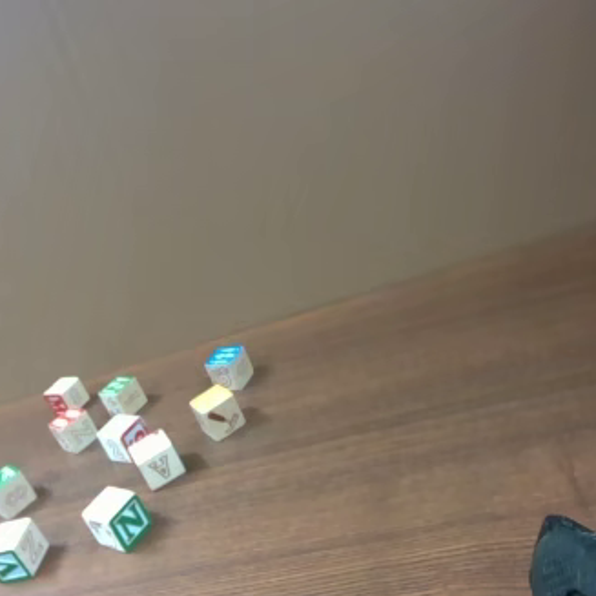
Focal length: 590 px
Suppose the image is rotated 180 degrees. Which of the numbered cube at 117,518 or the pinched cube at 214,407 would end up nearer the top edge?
the numbered cube
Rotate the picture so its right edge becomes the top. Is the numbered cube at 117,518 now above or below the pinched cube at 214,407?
below
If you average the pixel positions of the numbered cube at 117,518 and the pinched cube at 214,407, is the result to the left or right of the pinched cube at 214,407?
left
